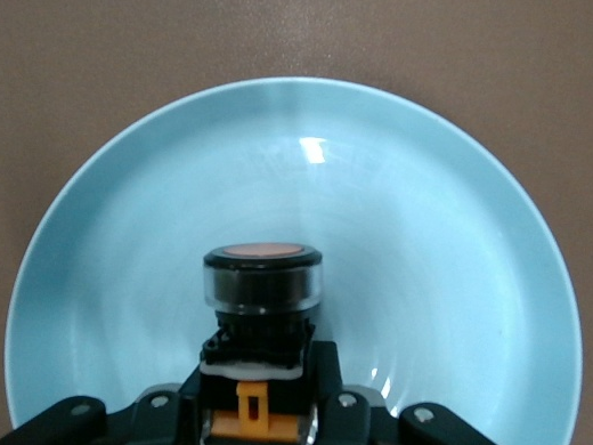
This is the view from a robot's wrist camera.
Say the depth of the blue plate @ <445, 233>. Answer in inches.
6.0 inches.
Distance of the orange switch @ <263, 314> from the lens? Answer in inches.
4.8 inches.
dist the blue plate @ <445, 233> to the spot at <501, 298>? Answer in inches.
1.2 inches.
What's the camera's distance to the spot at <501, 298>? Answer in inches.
6.0 inches.
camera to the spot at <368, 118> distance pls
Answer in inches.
5.7 inches.
